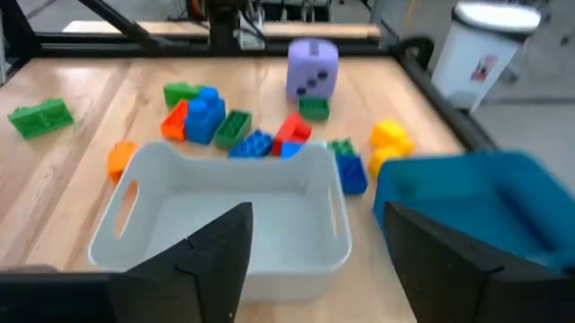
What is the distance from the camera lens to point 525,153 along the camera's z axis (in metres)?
0.329

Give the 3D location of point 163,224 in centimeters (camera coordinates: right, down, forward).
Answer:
(-13.4, 6.7, 31.1)

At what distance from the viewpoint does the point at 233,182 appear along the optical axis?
33.2 centimetres

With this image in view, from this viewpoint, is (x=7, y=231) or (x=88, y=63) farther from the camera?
(x=88, y=63)

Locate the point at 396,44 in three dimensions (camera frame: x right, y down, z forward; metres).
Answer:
(0.231, -0.255, 0.620)

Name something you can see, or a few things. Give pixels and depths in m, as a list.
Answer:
- light grey tray (199,199): 0.338 m

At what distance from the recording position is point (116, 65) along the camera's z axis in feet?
1.784

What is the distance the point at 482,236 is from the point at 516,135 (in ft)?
6.558

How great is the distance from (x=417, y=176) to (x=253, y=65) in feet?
1.269

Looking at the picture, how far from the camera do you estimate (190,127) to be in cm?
38.9

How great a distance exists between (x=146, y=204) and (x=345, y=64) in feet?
1.559

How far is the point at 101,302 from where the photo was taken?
0.035 metres

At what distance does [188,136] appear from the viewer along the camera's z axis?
0.403 meters

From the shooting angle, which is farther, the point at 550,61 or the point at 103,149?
the point at 550,61

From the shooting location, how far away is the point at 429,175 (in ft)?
1.112

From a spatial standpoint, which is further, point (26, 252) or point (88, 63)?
point (88, 63)

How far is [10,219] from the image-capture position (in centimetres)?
30.8

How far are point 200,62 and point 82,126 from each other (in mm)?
246
